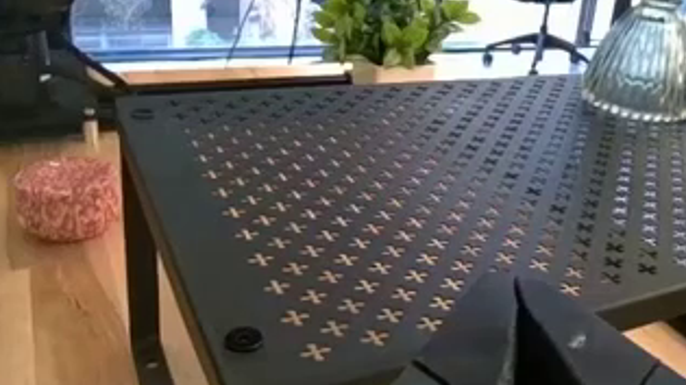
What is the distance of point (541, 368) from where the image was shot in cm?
8.1

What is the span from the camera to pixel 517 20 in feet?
11.47

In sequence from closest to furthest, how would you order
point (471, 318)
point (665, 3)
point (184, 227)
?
1. point (471, 318)
2. point (184, 227)
3. point (665, 3)

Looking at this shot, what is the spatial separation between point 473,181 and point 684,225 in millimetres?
83

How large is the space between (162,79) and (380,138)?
0.55 metres

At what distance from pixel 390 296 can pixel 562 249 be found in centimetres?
6.7

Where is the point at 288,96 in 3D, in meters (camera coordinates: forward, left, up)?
(0.359, 0.025, 0.048)

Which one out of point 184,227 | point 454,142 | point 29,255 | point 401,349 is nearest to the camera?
point 401,349

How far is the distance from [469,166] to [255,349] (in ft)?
0.46

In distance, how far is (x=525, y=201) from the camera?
10.43 inches

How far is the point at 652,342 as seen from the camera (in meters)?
0.41

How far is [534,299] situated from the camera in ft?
0.30

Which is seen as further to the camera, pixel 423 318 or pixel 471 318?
pixel 423 318

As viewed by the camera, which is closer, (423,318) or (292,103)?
(423,318)

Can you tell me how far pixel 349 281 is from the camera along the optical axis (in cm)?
21.1

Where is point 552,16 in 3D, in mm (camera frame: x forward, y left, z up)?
(3491, -1069, 902)

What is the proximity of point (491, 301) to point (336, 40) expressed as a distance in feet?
1.99

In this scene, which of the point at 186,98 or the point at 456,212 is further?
the point at 186,98

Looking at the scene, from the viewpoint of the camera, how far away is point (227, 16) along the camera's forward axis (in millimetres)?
3307

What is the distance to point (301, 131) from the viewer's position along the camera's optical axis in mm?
318

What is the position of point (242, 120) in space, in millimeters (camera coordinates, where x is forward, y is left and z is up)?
(327, 43, 32)

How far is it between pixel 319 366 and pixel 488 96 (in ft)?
0.76

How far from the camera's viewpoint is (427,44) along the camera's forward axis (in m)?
0.65
